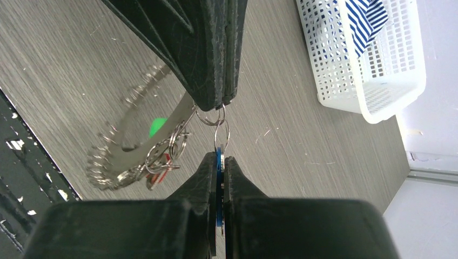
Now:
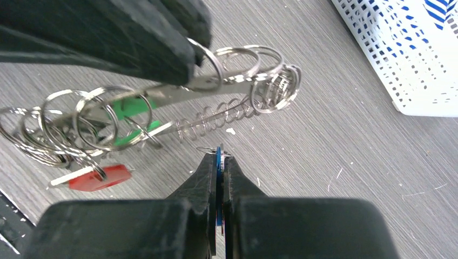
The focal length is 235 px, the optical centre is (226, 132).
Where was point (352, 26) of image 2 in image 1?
[305, 26]
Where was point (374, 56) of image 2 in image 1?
[313, 55]
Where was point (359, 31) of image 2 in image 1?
[308, 31]
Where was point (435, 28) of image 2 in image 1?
[352, 42]
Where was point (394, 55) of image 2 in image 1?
[326, 56]
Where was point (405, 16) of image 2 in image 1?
[338, 29]
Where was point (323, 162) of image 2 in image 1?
[257, 121]
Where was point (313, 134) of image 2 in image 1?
[256, 98]
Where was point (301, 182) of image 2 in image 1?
[238, 131]
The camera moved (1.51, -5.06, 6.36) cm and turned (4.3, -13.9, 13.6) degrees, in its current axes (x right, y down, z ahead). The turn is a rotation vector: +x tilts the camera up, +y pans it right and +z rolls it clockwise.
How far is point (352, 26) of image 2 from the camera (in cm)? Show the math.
Match in image 1: (305, 26)
Lens distortion: small
Without the rotation = (305, 26) rotated by (-4.3, 13.9, -13.6) degrees = (342, 13)
Disparity in y = 13 − 26 = -13 px
Pixels from centre = 13 − 132 = -119 px
Depth = (focal length × move down − pixels from centre × move ahead) ÷ disparity = (235 × (-5.06) − (-119) × 6.36) ÷ (-13) = (-1189.1 − (-756.84)) ÷ (-13) = -432.26 ÷ (-13) = 33.3 cm
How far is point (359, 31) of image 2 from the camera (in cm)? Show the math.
Match in image 1: (308, 31)
Lens distortion: small
Without the rotation = (308, 31) rotated by (-4.3, 13.9, -13.6) degrees = (347, 17)
Disparity in y = 17 − 31 = -14 px
Pixels from centre = 17 − 132 = -115 px
Depth = (focal length × move down − pixels from centre × move ahead) ÷ disparity = (235 × (-5.06) − (-115) × 6.36) ÷ (-14) = (-1189.1 − (-731.4)) ÷ (-14) = -457.7 ÷ (-14) = 32.7 cm
